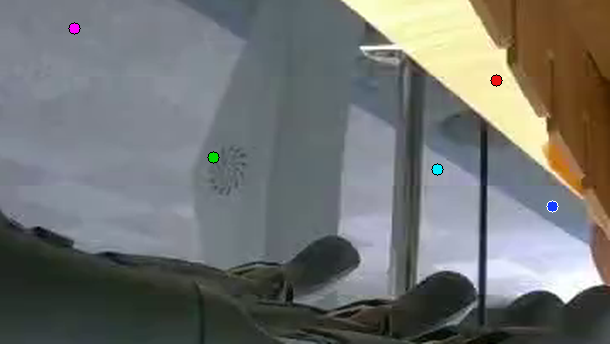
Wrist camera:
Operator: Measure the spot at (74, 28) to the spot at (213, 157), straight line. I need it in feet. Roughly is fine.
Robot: around 3 feet
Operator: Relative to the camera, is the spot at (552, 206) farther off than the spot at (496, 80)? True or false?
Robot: true
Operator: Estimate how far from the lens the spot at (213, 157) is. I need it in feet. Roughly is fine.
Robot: around 5 feet
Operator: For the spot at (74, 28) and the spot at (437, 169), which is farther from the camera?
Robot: the spot at (437, 169)
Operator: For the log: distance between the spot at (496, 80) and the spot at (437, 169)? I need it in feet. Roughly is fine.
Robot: around 8 feet
